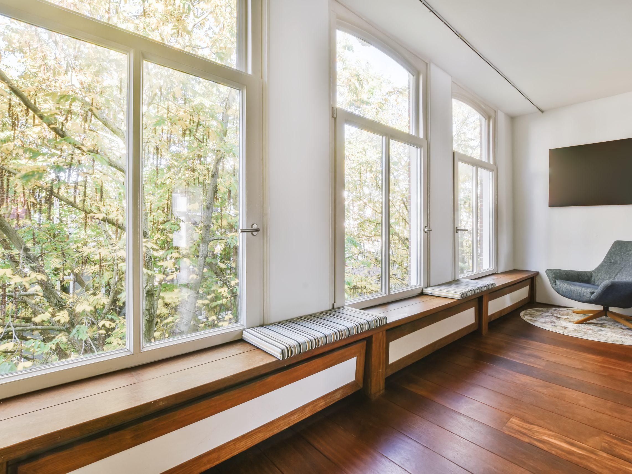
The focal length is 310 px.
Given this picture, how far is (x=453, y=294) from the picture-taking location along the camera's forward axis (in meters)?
2.90

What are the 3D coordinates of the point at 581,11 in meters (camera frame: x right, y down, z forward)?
(2.04, -1.74, 2.43)

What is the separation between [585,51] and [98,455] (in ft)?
15.0

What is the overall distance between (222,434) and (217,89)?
1787 mm

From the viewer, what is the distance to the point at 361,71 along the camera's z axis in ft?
8.57

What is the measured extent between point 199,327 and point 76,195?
2.84ft

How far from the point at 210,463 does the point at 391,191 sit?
7.68 feet

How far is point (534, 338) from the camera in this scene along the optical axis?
323 centimetres

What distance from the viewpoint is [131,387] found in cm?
129

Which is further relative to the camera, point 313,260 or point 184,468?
point 313,260

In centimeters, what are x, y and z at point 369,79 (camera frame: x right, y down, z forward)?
(46, -134, 269)

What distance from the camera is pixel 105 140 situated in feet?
4.73

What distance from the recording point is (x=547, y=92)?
397 cm

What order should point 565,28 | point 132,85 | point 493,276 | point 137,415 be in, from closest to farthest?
point 137,415
point 132,85
point 565,28
point 493,276

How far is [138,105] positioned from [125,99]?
0.19 feet

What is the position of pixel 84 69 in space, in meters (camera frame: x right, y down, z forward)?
(-1.03, -0.75, 1.39)

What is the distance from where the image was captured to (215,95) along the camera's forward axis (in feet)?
5.86

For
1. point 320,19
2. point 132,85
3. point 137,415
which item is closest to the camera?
point 137,415

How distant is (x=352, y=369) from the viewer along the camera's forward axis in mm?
2030

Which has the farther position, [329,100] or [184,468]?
[329,100]

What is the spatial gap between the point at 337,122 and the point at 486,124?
326cm

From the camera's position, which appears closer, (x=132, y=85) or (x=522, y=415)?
(x=132, y=85)

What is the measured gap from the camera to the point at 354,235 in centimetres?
252
